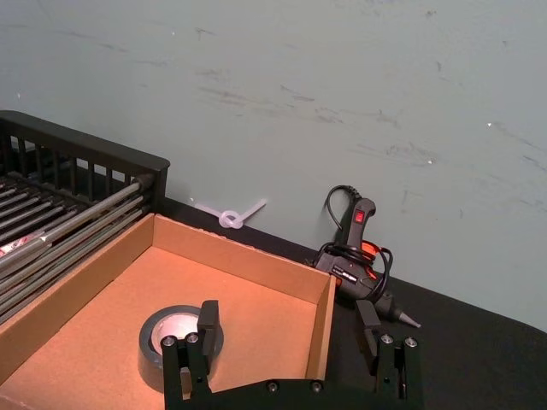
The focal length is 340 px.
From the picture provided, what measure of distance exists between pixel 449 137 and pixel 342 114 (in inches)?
4.23

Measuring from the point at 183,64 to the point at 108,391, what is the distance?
326 mm

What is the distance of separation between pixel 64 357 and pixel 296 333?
0.180 meters

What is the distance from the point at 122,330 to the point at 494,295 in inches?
15.25

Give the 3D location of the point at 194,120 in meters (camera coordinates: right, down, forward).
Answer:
(-0.097, -0.107, 0.402)

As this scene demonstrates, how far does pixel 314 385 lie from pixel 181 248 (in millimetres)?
263

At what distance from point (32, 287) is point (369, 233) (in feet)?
1.057

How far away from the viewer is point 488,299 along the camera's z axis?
383mm

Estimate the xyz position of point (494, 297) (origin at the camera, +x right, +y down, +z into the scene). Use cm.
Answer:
(24.9, 10.0, 38.0)

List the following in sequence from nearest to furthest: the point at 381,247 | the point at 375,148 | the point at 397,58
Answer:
the point at 397,58 → the point at 375,148 → the point at 381,247

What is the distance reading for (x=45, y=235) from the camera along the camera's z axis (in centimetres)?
22.7

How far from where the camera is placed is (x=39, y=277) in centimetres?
23.3

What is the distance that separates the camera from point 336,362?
283mm

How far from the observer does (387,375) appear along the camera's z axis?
0.141m

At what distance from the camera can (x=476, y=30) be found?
29.0cm

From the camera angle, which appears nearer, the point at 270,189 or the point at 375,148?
the point at 375,148

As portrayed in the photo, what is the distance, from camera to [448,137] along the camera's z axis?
32.8cm

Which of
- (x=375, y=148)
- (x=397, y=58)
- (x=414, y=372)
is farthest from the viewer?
(x=375, y=148)

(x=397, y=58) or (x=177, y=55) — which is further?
(x=177, y=55)

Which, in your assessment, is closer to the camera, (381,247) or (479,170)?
(479,170)

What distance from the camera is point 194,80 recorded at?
1.253 feet

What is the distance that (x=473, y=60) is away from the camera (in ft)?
0.978

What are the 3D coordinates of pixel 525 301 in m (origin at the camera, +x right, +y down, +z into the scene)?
(0.279, 0.103, 0.372)
